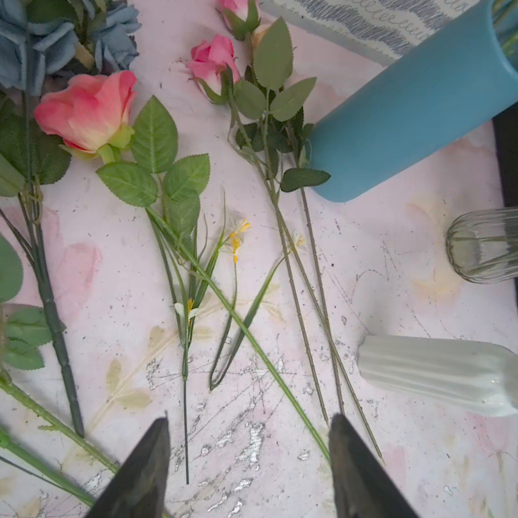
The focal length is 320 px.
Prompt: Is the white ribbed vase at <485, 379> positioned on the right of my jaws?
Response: Yes

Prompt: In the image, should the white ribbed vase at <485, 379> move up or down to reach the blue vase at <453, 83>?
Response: Up

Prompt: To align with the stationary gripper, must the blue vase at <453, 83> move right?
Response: No

